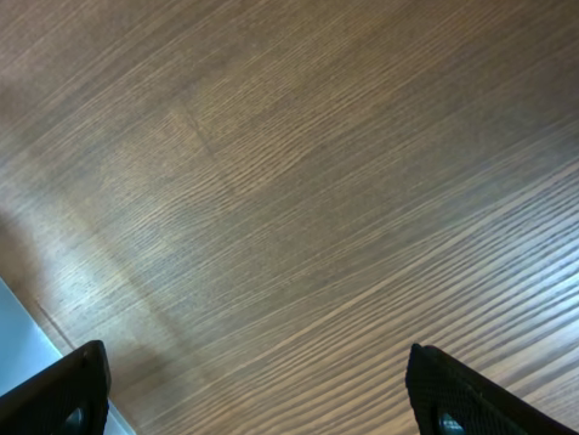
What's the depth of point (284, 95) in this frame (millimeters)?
about 323mm
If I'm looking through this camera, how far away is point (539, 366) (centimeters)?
about 32.8cm
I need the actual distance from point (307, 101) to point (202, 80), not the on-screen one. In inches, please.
about 3.6in
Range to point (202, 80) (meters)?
about 0.327m
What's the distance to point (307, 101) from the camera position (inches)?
about 12.7in
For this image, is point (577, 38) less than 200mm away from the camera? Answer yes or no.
no
